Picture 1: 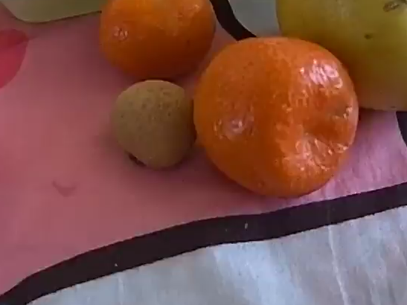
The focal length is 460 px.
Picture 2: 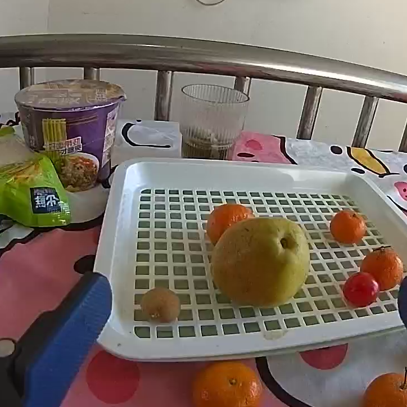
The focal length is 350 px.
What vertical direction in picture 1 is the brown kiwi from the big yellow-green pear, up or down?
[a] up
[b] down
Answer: [b] down
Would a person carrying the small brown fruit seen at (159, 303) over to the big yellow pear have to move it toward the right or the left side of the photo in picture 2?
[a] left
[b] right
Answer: [b] right
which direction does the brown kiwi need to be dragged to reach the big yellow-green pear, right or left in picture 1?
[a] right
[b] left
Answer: [a] right
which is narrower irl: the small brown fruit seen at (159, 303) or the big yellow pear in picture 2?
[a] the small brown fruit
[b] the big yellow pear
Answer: [a] the small brown fruit
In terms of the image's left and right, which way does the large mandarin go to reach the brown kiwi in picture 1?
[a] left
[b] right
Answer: [a] left
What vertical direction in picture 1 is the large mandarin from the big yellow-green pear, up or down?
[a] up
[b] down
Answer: [b] down
